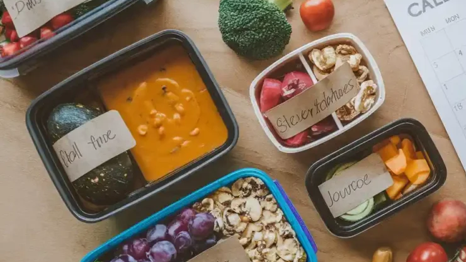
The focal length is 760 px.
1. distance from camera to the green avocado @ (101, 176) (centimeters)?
Roughly 70.7 cm from the viewpoint.
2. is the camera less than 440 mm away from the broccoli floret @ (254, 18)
No.
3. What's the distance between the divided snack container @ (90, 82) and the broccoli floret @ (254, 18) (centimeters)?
Around 17.3 cm, point to point.
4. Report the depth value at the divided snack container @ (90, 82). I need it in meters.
0.741 m from the camera.
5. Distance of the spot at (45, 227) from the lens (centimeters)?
I'd say 76.1 cm.
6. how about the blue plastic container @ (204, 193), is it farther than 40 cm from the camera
Yes.
